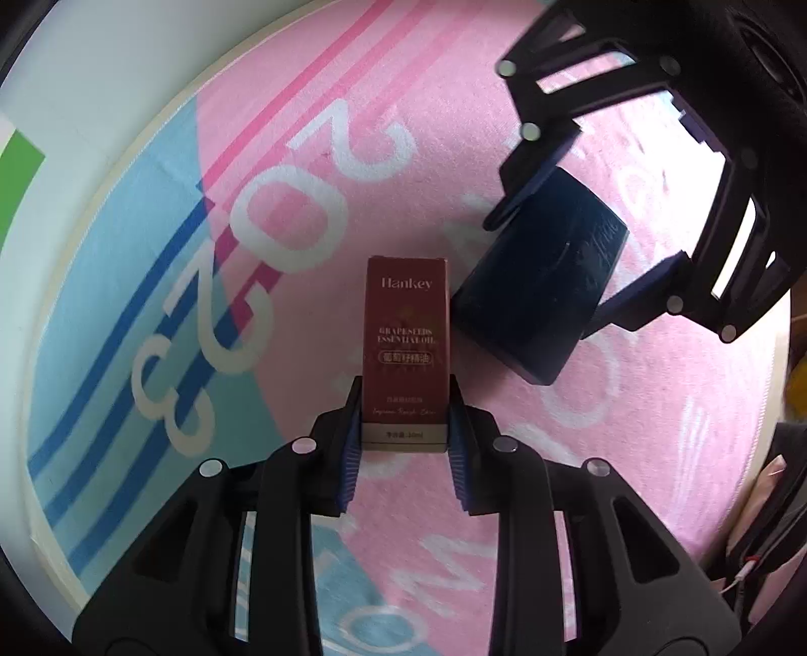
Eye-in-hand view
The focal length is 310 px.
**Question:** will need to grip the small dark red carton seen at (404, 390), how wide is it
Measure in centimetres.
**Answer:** Around 2.8 cm, I'd say.

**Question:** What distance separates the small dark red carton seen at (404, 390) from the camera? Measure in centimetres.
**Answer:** Roughly 9.7 cm.

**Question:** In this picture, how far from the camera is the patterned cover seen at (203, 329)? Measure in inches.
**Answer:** Depth: 5.0 in.

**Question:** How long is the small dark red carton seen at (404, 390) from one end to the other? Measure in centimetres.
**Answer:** 6.4 cm, roughly.

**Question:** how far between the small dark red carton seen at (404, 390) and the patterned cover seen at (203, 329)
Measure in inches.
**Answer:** Close to 4.1 in.

